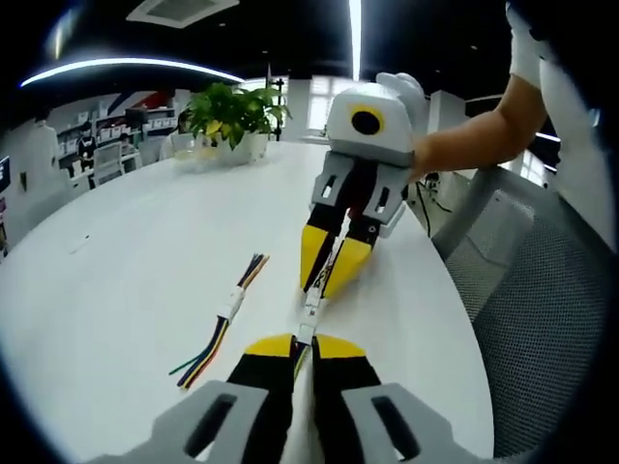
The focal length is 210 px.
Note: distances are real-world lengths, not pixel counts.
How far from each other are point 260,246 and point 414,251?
21.5 centimetres

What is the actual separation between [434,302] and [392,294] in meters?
0.053

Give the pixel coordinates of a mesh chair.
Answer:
(543, 319)

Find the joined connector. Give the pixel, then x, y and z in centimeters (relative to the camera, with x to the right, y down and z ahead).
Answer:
(311, 306), at (0.3, 4.9, 14.4)

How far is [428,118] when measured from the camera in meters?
3.952

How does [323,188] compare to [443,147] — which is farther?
[443,147]

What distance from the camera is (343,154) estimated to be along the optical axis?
7.20 inches

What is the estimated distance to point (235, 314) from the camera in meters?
0.159

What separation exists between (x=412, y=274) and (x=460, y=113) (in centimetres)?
531.9

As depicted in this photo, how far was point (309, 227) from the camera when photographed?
16.2cm

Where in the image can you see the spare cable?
(224, 317)

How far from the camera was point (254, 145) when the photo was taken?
25.49 inches

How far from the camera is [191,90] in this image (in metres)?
4.424

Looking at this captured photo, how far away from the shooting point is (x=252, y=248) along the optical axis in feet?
0.806

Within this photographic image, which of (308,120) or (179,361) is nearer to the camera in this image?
(179,361)

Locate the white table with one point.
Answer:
(145, 262)

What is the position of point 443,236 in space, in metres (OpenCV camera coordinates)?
(0.222, -0.006, 0.282)

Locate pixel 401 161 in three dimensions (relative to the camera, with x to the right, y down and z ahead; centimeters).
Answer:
(8.4, -7.0, 16.0)

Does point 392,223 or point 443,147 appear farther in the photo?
point 443,147

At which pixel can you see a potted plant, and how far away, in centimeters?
(231,114), 54.7 centimeters

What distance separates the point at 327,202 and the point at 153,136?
21.329 feet

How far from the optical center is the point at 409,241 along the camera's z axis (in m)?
0.296
